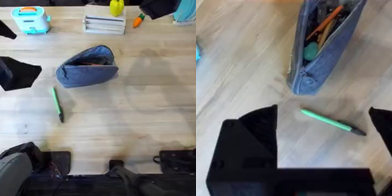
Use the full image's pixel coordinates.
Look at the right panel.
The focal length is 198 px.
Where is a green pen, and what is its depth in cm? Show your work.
Pixel: (331, 122)
Opposite edges: (300, 110), (366, 134)
Size in the image = sqrt((366 - 300)^2 + (134 - 110)^2) = 70 px
Physical size: about 15.0 cm
Distance from the camera = focal length * physical size / size in the image = 198 * 15.0 / 70 = 42.4 cm
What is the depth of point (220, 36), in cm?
50.1
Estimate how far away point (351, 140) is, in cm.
43.4
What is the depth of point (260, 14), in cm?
48.8
